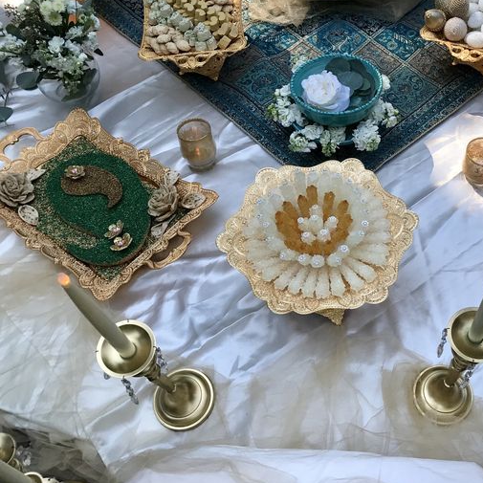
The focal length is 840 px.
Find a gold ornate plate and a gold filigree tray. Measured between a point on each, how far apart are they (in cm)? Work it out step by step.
Gold ornate plate: pixel (313, 303), depth ≈ 131.9 cm
Gold filigree tray: pixel (290, 230), depth ≈ 133.0 cm
Gap in the image plane ≈ 11.9 cm
Depth gap = 133.0 − 131.9 = 1.1 cm
Straight-line distance = √(gap in the image plane² + depth gap²) = √(11.9² + 1.1²) = 12.0 cm
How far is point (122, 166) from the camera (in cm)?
149.5
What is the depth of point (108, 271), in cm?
140.2
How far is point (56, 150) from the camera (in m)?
1.512
